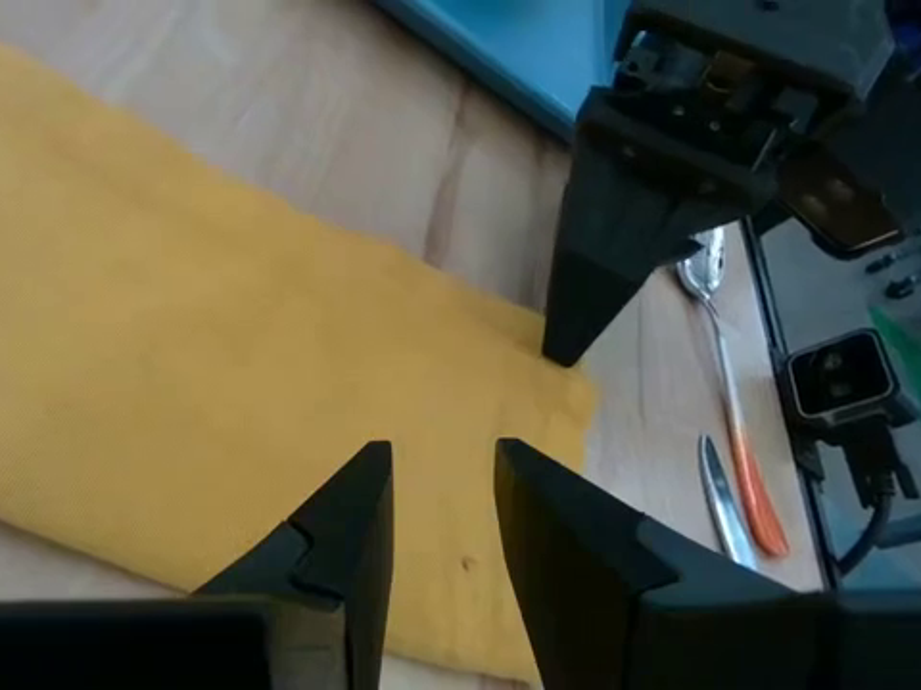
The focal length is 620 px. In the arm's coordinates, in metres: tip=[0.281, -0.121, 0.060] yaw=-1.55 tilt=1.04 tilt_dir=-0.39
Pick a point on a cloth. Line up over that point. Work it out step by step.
Cloth: pixel (83, 342)
Going straight down, the gripper lands at: (278, 545)
Error right in the picture ≈ -0.056 m
Error up in the picture ≈ 0.042 m
Picture right, in the arm's axes = (cos(yaw), sin(yaw)) = (cos(-1.55), sin(-1.55)) = (0.021, -1.000)
Picture up, in the arm's axes = (-sin(yaw), cos(yaw)) = (1.000, 0.021)
Move = error right × picture right + error up × picture up = -0.056 × (0.021, -1.000) + 0.042 × (1.000, 0.021) = (0.041, 0.057) m
Target = tip + move = (0.281, -0.121) + (0.041, 0.057) = (0.322, -0.064) m
Distance to move = √(0.041² + 0.057²) = 0.070 m
Lined up to begin with (within 0.02 m)? 0.070 ≥ 0.02, so no
